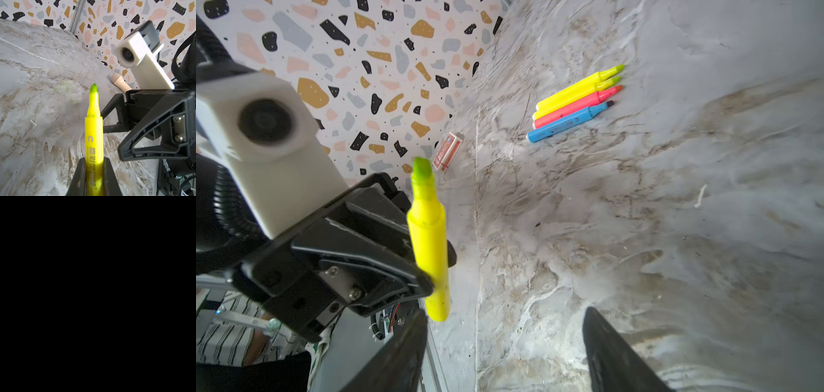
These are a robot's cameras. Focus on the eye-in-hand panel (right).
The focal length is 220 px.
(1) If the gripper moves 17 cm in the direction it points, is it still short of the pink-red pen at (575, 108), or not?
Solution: yes
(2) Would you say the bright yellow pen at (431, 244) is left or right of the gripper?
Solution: left
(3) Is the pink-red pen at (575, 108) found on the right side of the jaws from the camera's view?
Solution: yes
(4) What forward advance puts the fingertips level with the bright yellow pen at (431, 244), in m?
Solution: 0.014 m
